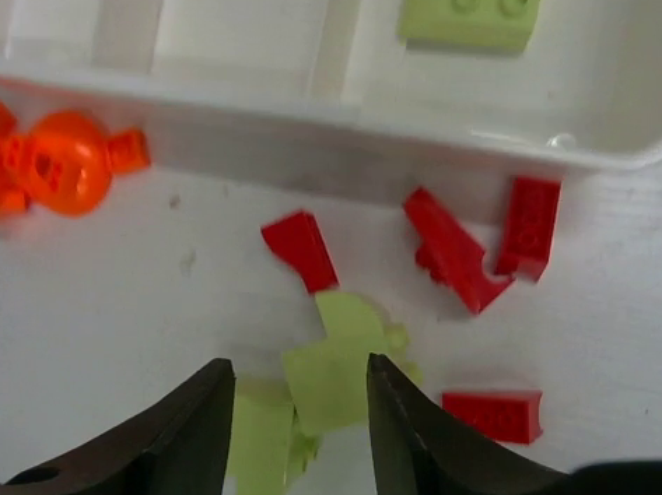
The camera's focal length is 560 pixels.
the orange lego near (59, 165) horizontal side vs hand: left
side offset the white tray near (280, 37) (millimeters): left by 10
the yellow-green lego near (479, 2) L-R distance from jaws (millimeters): right by 60
